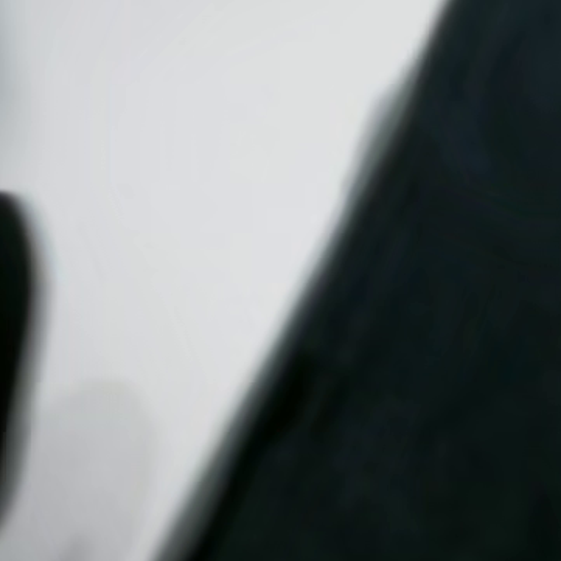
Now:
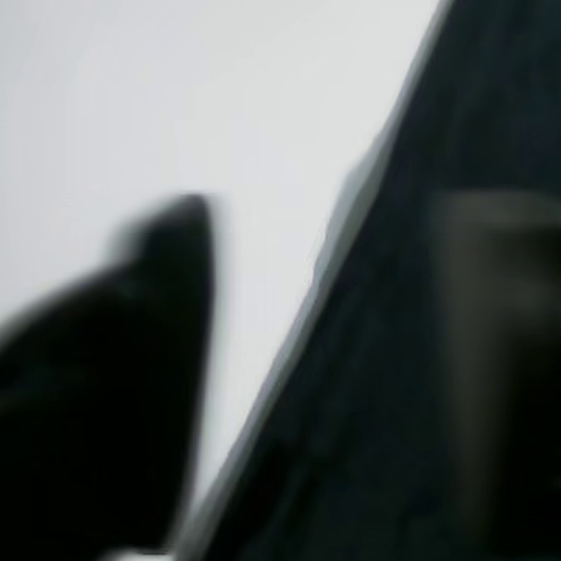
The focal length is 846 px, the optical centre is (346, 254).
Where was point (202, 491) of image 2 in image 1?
[231, 394]
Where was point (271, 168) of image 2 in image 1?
[304, 91]
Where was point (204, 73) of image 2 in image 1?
out of view
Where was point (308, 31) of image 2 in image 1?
out of view
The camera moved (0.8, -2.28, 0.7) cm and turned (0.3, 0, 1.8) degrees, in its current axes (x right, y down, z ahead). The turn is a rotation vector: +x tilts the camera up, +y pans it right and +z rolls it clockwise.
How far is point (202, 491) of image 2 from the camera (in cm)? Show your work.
In image 1: (231, 394)
Lens distortion: small
Without the rotation = (231, 394) rotated by (-0.3, 0, -1.8) degrees = (235, 402)
Shift in y = 402 - 491 = -89 px
Pixels from centre = 402 - 254 = 148 px
Depth = (focal length · move down - pixels from centre · move ahead) / shift = (846 · (-2.28) - 148 · 0.7) / (-89) = (-1928.88 - 103.6) / (-89) = -2032.48 / (-89) = 22.8 cm
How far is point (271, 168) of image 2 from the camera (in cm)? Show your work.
In image 1: (304, 91)
Lens distortion: small
Without the rotation = (304, 91) rotated by (-0.3, 0, -1.8) degrees = (299, 97)
Shift in y = 97 - 168 = -71 px
Pixels from centre = 97 - 254 = -157 px
Depth = (focal length · move down - pixels from centre · move ahead) / shift = (846 · (-2.28) - (-157) · 0.7) / (-71) = (-1928.88 - (-109.9)) / (-71) = -1818.98 / (-71) = 25.6 cm
